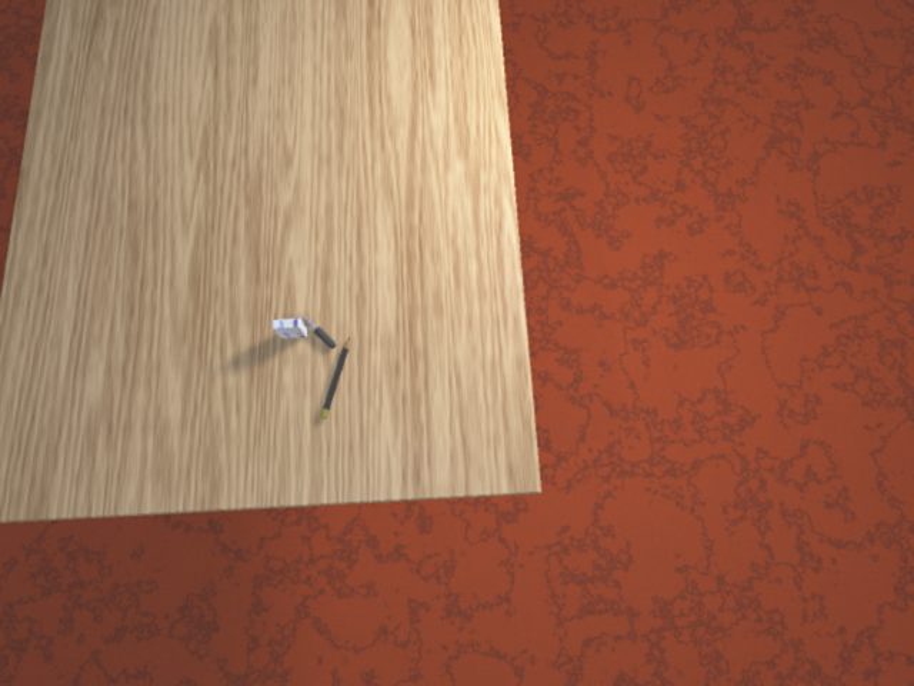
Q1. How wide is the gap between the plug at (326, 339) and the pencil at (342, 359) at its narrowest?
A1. 0.011 metres

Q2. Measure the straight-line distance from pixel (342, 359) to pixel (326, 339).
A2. 0.041 metres

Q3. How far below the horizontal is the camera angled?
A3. 74 deg

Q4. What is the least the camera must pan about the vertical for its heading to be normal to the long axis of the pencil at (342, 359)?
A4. 75 deg

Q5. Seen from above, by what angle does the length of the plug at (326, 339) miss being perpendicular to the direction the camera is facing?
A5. 44 deg

